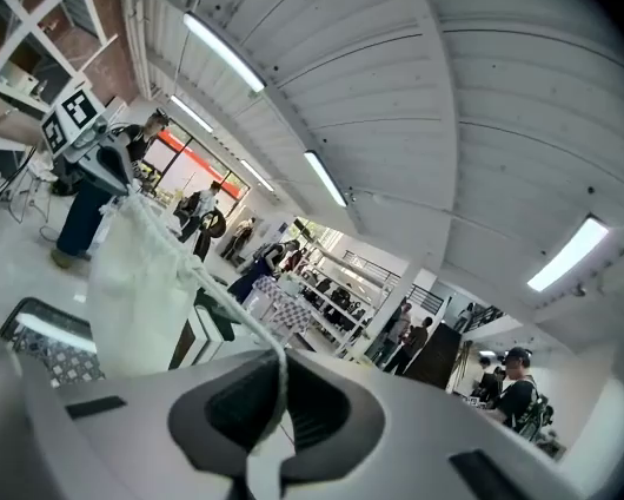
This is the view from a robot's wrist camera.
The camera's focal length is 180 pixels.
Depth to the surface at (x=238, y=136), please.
131.5 inches or so.
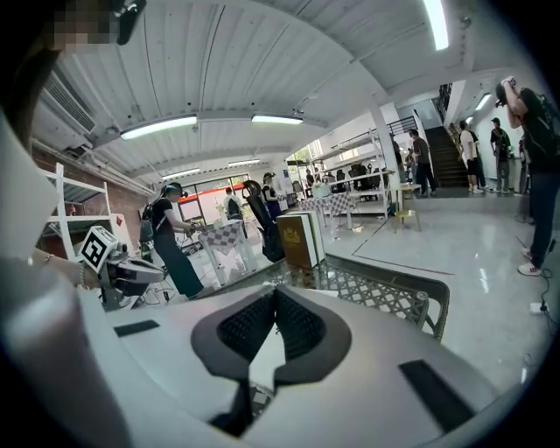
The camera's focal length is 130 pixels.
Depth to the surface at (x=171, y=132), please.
77.5 inches or so.
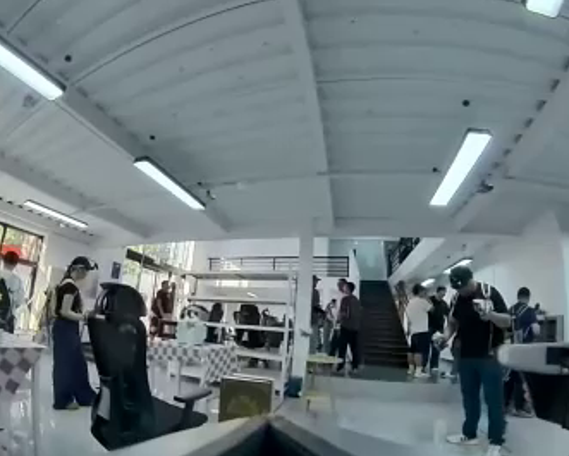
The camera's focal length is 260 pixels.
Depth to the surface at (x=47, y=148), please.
99.2 inches or so.
